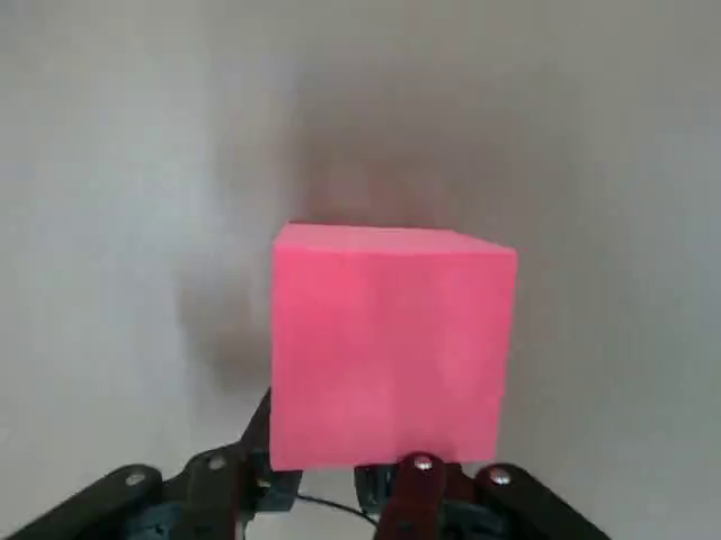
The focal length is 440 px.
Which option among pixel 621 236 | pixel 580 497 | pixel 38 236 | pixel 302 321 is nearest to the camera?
pixel 302 321

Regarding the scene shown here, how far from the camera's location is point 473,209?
16.3 cm

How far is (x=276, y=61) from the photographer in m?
0.144

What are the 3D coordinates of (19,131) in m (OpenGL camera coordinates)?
(-0.110, 0.046, -0.139)

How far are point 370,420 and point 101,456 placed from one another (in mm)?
121

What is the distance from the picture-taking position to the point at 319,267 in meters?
0.099

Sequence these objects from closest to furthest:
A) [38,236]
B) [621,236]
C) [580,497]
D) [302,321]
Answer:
[302,321]
[38,236]
[621,236]
[580,497]

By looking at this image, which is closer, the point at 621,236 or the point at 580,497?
the point at 621,236

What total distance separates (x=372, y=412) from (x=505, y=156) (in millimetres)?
108

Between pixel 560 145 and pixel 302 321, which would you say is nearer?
pixel 302 321

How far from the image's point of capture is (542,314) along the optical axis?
0.577 ft

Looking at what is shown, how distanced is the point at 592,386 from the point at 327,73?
0.541ft

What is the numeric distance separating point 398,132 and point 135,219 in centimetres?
9.6

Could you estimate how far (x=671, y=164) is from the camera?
0.171 meters

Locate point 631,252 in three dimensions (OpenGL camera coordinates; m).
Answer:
(0.109, 0.009, -0.176)

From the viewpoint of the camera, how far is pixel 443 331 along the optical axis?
105 millimetres

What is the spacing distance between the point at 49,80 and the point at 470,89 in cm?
13.9

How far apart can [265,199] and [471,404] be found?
9.6 centimetres

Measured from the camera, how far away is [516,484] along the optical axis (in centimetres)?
9.8

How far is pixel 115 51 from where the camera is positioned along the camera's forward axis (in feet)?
0.451

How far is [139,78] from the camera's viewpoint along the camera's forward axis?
140 millimetres

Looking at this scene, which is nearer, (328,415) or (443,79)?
(328,415)

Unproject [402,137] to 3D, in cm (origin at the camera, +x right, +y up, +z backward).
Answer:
(1.4, 4.9, -15.5)
